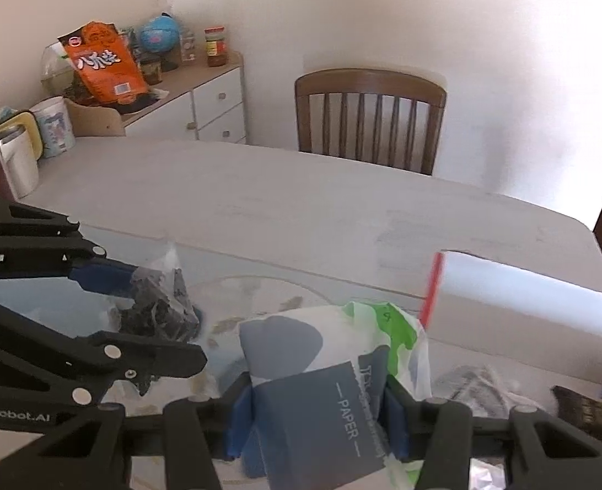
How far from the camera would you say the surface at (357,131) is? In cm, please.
~124.7 cm.

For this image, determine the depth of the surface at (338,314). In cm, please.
~14.5 cm.

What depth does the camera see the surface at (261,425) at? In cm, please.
~12.1 cm.

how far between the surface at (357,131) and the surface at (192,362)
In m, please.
~1.174 m.

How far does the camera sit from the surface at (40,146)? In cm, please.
~76.5 cm.

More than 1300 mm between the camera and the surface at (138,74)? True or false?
False.

